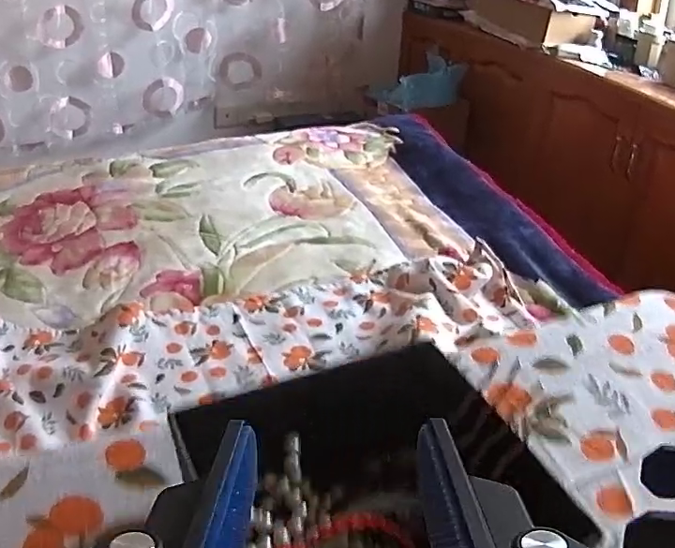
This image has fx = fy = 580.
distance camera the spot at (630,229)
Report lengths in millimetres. It's about 1407 millimetres away.
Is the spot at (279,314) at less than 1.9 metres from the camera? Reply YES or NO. YES
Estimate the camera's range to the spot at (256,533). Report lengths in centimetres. Around 22.7 centimetres.
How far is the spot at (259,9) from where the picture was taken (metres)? Roughly 1.869 metres from the viewpoint.
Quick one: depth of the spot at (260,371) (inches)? Roughly 27.7 inches.
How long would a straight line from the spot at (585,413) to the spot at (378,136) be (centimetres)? Roughly 117.1 centimetres.
